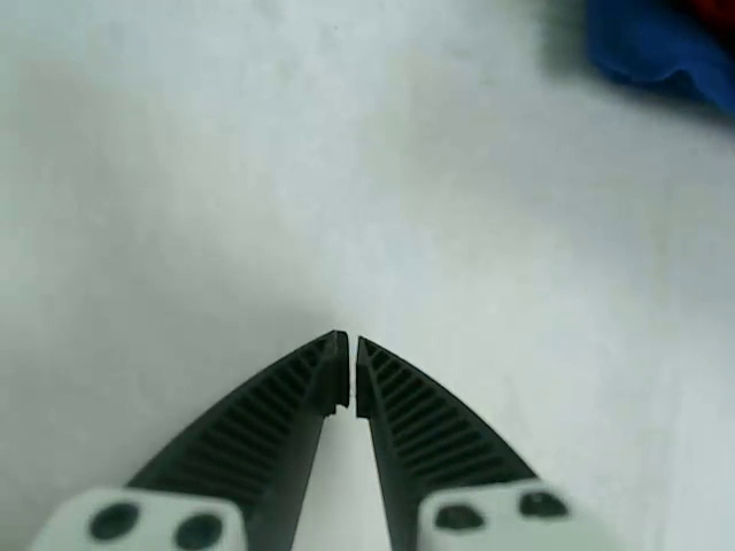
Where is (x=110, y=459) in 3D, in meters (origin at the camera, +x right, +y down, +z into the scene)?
(-0.069, 0.047, 0.133)

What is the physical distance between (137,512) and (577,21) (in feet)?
0.53

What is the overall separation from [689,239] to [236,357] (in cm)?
12.8

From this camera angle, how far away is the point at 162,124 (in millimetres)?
143

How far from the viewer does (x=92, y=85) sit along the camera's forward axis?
0.471 feet

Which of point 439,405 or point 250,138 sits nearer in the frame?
point 439,405

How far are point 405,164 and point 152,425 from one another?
0.10m

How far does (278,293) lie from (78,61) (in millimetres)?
86

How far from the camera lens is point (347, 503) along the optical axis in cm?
13.4

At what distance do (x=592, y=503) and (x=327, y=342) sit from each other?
0.08m

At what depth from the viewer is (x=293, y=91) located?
14.6 centimetres

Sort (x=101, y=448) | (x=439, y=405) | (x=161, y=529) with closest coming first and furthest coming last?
(x=161, y=529) < (x=439, y=405) < (x=101, y=448)

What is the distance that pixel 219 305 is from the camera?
0.453ft

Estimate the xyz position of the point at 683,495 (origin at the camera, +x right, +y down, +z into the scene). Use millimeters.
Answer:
(80, 58, 137)

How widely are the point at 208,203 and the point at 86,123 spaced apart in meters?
0.04

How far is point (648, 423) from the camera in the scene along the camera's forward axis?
13.9 cm

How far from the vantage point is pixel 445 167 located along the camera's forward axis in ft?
0.47

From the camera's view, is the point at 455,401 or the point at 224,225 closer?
the point at 455,401

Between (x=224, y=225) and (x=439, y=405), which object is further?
(x=224, y=225)

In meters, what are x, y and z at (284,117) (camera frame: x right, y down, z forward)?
(-0.027, -0.044, 0.145)

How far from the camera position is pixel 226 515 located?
71 millimetres

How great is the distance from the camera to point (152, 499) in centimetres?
7.4

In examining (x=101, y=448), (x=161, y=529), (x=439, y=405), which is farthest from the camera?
(x=101, y=448)
